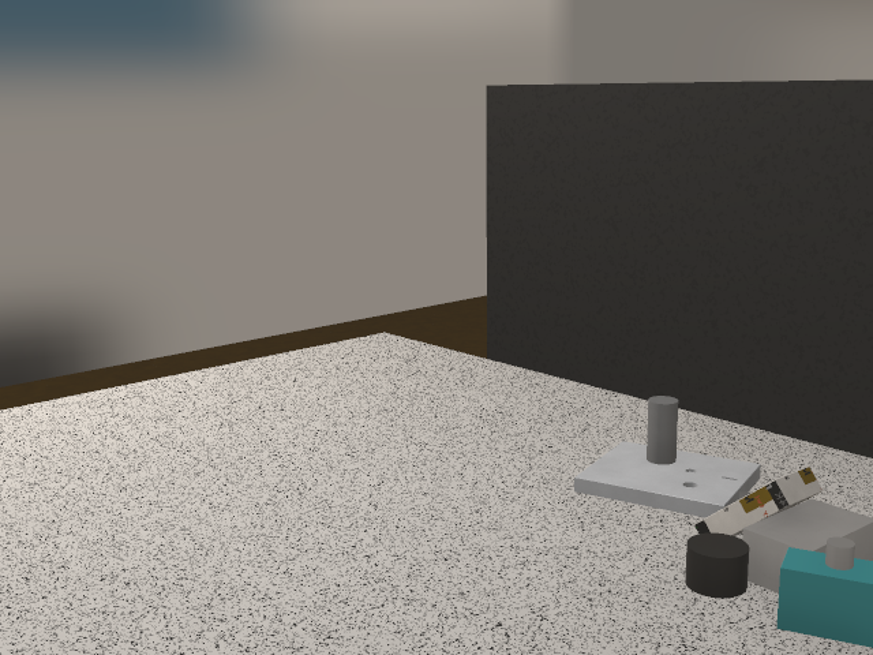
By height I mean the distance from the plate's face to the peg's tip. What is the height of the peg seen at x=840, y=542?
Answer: approximately 1.8 centimeters
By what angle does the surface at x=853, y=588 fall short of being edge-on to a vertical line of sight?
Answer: approximately 1 degree
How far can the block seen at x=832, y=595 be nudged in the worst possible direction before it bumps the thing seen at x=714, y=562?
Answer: approximately 3.5 centimeters
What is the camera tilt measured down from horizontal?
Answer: approximately 13 degrees
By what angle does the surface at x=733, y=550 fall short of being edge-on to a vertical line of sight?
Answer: approximately 88 degrees
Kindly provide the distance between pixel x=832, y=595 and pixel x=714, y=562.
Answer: approximately 9.9 centimeters
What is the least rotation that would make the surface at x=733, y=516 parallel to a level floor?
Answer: approximately 90 degrees
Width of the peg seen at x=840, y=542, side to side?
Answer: approximately 2.0 centimeters
